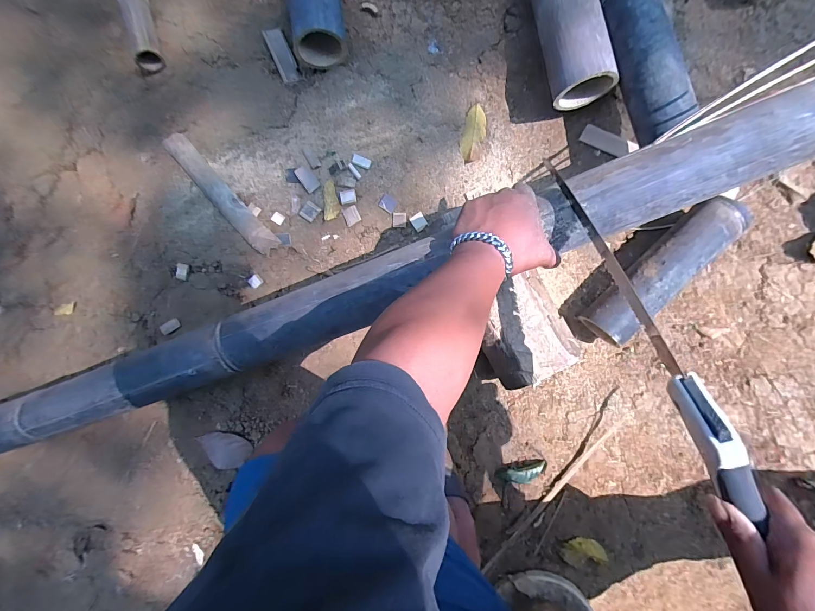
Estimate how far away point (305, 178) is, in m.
0.645
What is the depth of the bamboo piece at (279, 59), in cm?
66.1
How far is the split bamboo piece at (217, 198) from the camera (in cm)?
65.2
